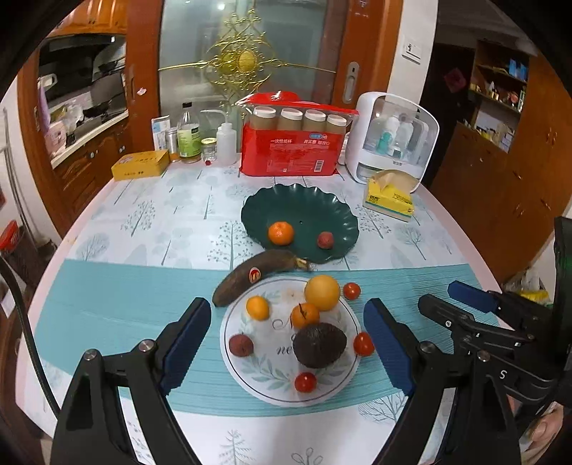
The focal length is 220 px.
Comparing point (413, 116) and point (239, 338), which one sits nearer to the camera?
point (239, 338)

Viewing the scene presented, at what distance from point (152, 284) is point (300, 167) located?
0.478m

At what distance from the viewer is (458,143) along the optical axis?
1512mm

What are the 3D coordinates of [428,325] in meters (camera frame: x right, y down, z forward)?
(0.256, 0.147, 0.311)

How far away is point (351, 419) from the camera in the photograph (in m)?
0.204

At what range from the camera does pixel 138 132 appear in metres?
0.597

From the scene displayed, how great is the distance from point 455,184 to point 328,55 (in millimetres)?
1953

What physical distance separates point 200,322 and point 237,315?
21.4 cm

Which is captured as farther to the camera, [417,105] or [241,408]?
[417,105]

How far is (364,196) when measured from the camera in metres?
0.548

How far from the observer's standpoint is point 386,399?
223 millimetres

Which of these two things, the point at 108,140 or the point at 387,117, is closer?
the point at 387,117

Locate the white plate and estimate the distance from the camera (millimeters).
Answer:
[250,376], 240 millimeters

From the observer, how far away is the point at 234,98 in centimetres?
60.7

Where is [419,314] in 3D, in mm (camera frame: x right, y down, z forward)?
(242, 130, 327)

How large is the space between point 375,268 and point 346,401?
0.251 metres

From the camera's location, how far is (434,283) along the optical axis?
38.2 centimetres

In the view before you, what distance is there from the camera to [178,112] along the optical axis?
597 mm
